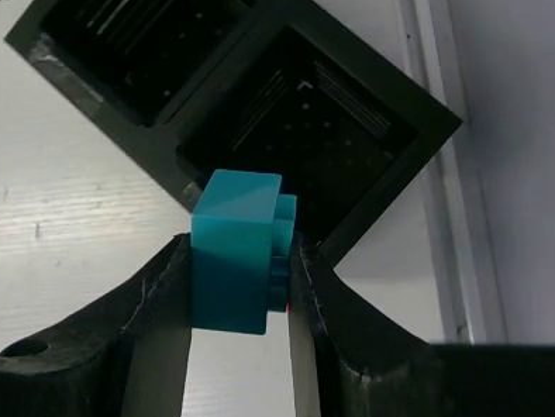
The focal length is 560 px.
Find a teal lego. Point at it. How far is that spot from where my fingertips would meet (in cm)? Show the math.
Where the fingertips would meet: pixel (240, 245), depth ≈ 14.9 cm
Teal lego: pixel (233, 243), depth ≈ 13.1 cm
Forward = object depth - fingertip depth = 13.1 - 14.9 = -1.8 cm
Right of the fingertips ≈ -0.1 cm
Down from the fingertips ≈ -0.3 cm
Distance = √(forward² + right² + down²) = √((-1.8)² + (-0.1)² + (-0.3)²) = 1.8 cm
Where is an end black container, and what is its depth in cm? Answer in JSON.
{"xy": [313, 123], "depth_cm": 34.7}
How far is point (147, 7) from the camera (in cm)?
32.5
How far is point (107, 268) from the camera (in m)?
0.382
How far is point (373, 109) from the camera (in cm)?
25.6
